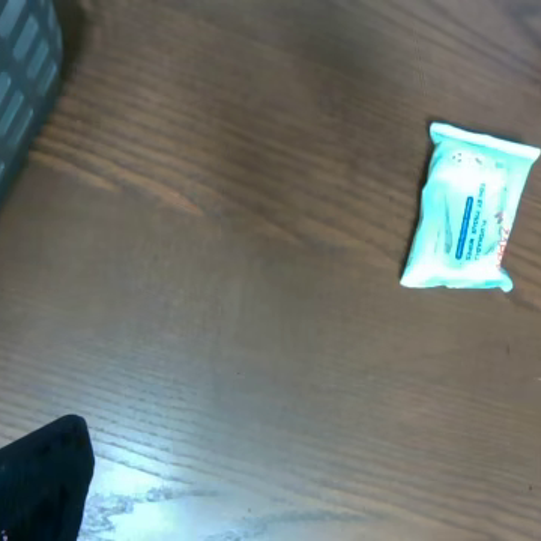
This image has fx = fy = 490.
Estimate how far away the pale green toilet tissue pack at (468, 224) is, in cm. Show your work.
Actual size ≈ 11.9 cm
Endpoints: (456, 287), (486, 136)
Size in pixels = √((486 − 456)² + (287 − 136)²) = 154 px
Distance from the camera = focal length × actual size / size in pixels = 490 × 11.9 / 154 = 37.9 cm
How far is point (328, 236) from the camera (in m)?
0.37
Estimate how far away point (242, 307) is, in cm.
35.2
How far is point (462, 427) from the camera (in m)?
0.38
